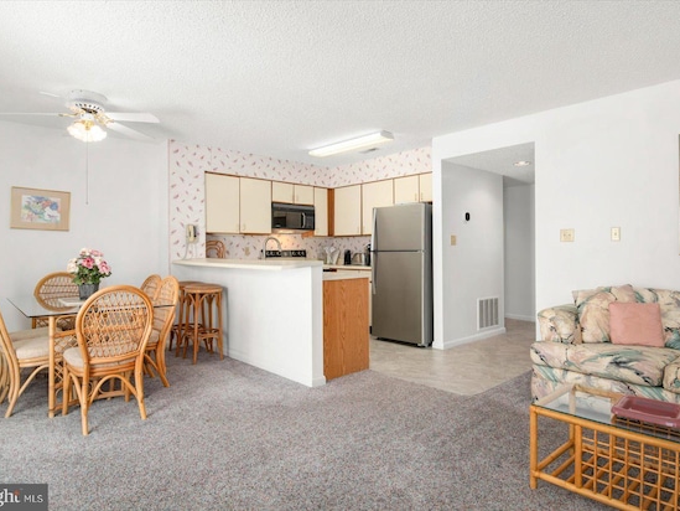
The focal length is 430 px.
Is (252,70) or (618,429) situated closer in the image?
(618,429)

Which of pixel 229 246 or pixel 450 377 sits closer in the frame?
pixel 450 377

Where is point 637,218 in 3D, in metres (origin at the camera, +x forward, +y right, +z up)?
(3.29, 2.34, 0.29)

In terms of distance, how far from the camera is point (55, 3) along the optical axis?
2266 millimetres

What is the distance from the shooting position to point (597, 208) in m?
3.50

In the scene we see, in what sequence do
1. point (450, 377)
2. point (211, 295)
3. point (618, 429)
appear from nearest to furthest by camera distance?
point (618, 429) < point (450, 377) < point (211, 295)

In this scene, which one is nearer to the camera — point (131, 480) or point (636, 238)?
point (131, 480)

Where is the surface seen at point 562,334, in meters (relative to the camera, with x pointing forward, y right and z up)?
(2.97, 1.57, -0.55)

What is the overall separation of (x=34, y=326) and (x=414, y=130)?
4114 mm

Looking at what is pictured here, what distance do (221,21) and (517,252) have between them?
18.5 ft

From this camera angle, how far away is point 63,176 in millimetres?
4762

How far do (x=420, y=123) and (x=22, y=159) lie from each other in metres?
4.01

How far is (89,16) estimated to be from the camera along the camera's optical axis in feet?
7.81

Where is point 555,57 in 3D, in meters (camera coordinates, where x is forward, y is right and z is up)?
(2.78, 1.42, 1.30)

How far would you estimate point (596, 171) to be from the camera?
350cm

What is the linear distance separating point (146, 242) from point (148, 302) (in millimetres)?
2765

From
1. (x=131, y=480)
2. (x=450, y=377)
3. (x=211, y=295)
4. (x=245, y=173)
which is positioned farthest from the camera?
(x=245, y=173)

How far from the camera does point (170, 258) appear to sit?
5.06 metres

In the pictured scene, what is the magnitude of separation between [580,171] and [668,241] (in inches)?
34.3

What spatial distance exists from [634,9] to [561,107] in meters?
1.53

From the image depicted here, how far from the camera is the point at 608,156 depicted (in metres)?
3.42

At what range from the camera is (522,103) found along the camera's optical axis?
3637 millimetres

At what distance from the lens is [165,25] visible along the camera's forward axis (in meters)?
2.47
